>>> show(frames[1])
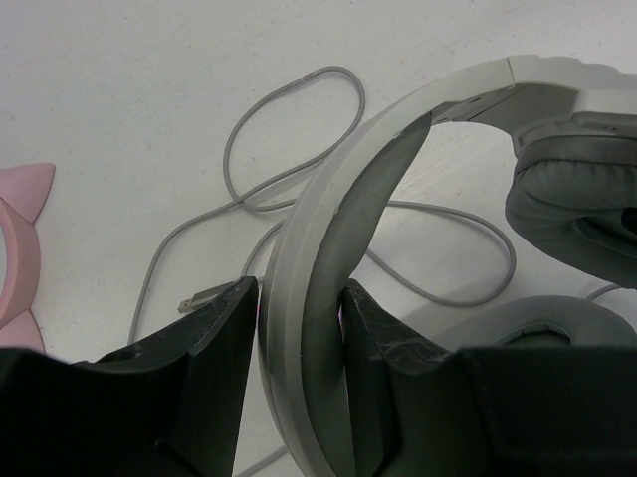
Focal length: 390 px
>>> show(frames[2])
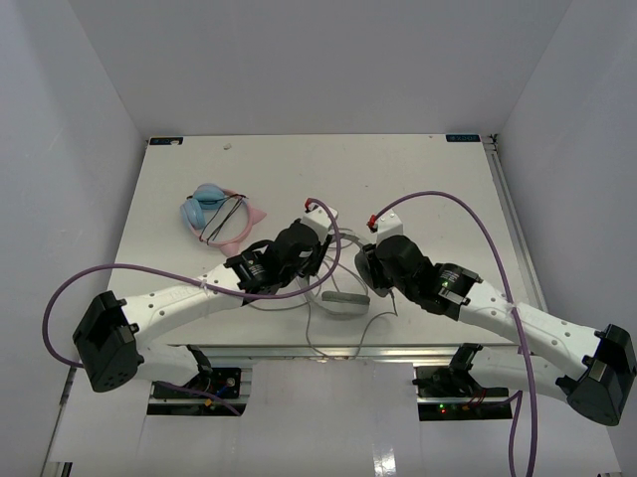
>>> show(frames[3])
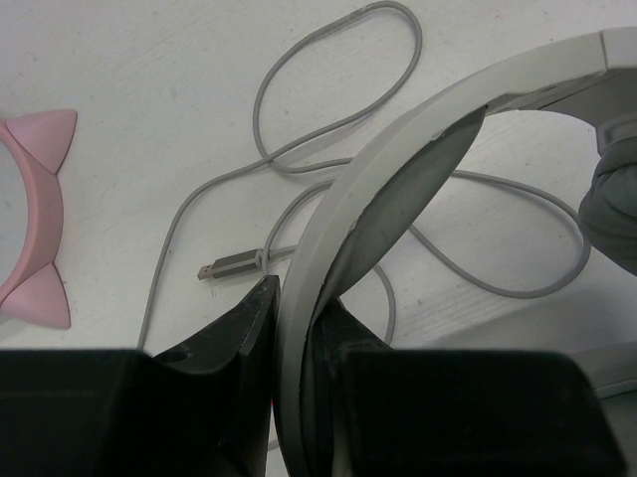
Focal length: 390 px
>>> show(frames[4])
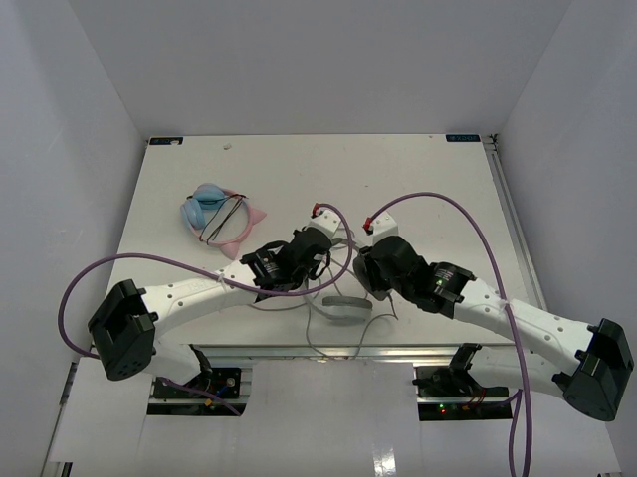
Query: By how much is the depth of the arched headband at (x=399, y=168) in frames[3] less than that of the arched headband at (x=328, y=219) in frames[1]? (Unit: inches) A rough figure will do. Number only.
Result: 1
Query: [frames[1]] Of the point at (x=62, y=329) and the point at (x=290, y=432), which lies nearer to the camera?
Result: point at (x=290, y=432)
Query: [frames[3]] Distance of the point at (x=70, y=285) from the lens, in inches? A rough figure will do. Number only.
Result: 12
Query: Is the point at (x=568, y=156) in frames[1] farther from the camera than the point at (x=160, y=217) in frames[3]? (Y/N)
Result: N
